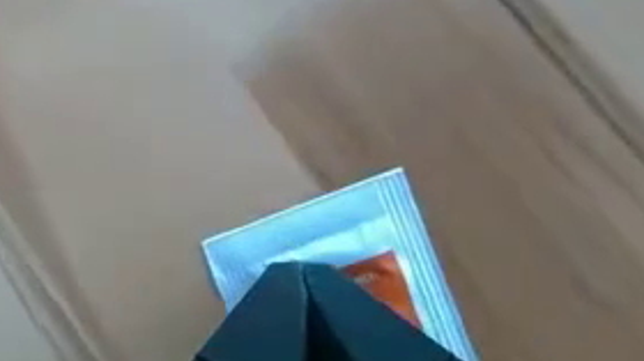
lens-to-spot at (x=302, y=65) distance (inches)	4.1
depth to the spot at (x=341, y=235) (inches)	4.2
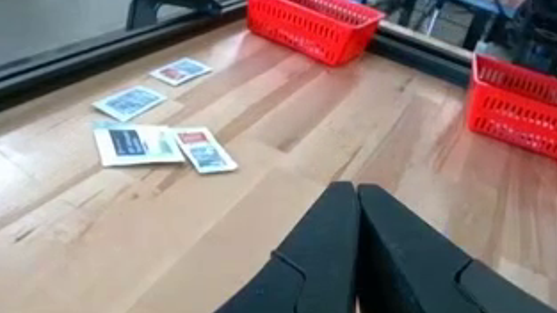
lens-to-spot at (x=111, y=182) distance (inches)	14.9
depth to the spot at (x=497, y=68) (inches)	25.6
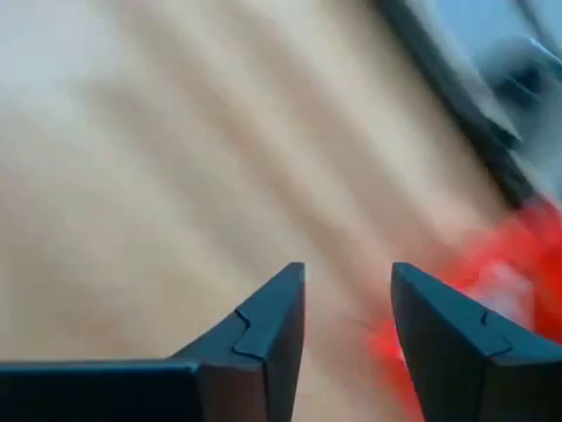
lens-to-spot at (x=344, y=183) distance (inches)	9.6
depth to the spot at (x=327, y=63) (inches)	9.7
